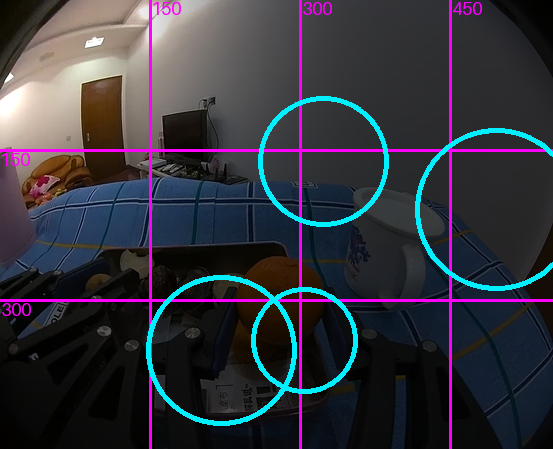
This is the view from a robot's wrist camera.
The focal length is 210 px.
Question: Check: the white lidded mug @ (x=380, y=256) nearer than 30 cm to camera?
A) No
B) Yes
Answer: B)

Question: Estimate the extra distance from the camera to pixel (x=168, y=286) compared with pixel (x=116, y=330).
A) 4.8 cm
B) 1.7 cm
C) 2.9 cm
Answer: A)

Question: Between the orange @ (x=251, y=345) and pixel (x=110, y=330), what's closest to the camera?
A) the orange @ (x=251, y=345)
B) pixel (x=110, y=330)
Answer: B)

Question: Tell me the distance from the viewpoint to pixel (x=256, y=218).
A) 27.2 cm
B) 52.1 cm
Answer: A)

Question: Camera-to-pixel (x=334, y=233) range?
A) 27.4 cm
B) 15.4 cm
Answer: A)

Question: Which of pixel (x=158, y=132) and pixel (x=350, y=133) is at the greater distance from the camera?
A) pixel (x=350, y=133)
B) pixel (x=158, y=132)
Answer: B)

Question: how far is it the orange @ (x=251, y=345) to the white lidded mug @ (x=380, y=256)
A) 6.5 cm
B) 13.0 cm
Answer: B)

